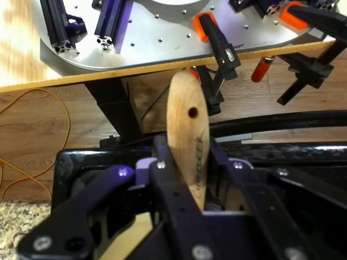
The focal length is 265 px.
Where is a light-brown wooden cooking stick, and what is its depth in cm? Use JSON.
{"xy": [186, 133], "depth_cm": 14.1}
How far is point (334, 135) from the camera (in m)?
1.182
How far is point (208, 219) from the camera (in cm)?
9.3
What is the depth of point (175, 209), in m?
0.089
